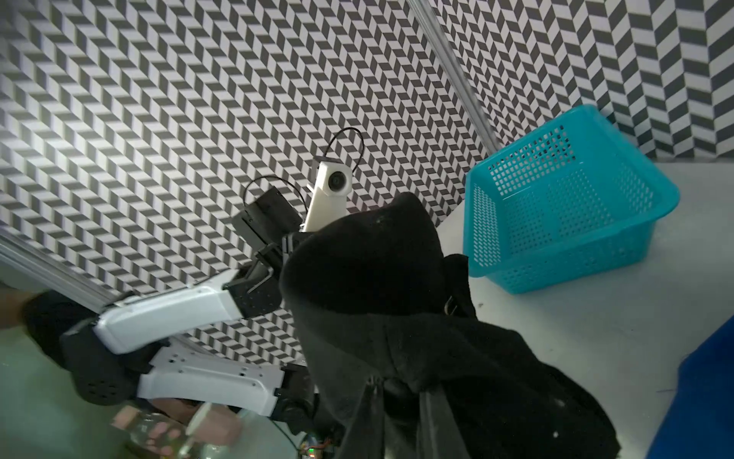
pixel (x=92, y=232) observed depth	22.1 inches
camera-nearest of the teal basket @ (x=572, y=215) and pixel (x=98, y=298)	the teal basket @ (x=572, y=215)
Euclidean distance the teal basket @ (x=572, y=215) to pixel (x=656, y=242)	5.5 inches
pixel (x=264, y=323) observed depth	28.7 inches
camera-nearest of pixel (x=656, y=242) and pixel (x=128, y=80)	pixel (x=656, y=242)
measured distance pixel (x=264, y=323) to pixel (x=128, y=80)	23.2 inches
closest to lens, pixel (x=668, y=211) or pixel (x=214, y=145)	pixel (x=668, y=211)
